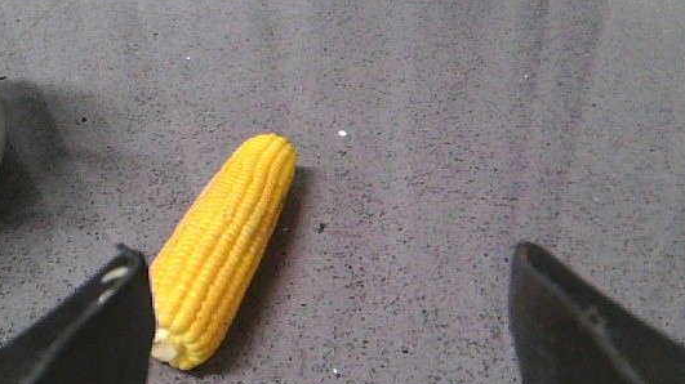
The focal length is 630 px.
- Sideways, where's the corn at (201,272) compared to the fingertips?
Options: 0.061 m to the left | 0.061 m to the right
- 0.061 m to the left
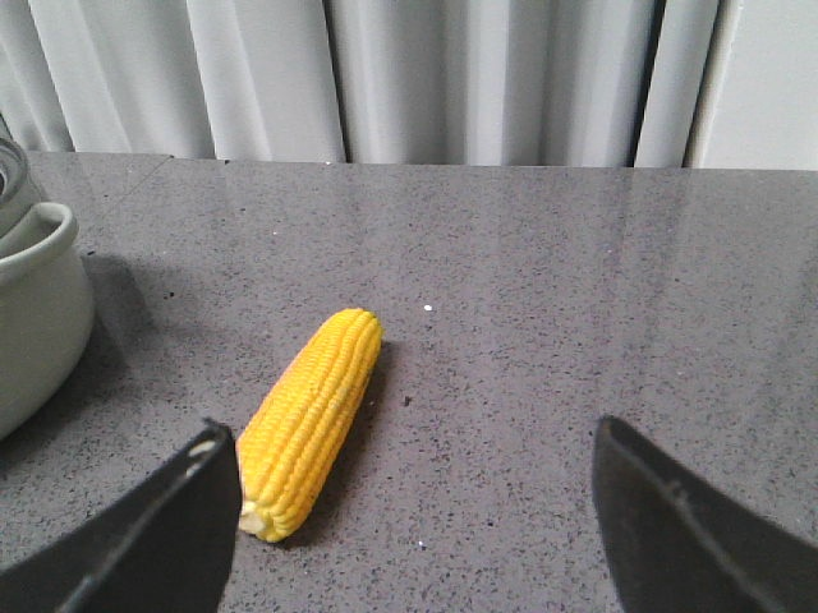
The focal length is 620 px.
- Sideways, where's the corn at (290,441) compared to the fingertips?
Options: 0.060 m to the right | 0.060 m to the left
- 0.060 m to the left
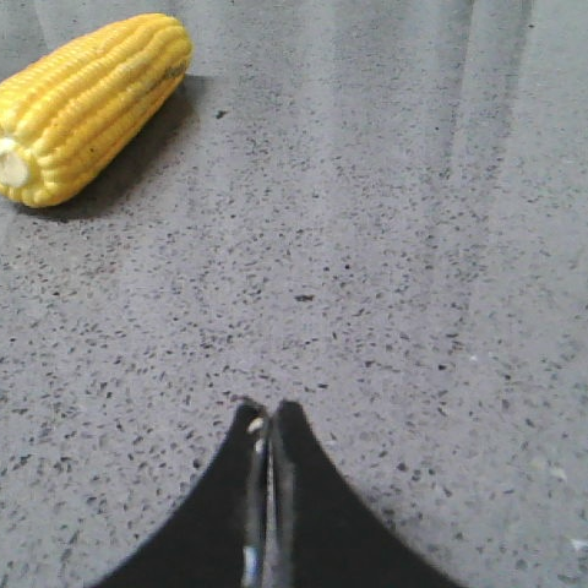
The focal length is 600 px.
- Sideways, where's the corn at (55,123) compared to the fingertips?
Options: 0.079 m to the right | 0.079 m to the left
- 0.079 m to the left
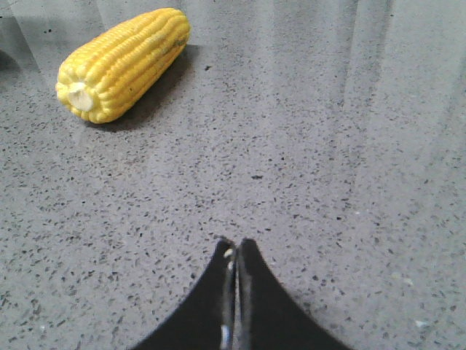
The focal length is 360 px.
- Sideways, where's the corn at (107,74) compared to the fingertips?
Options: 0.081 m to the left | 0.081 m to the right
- 0.081 m to the left
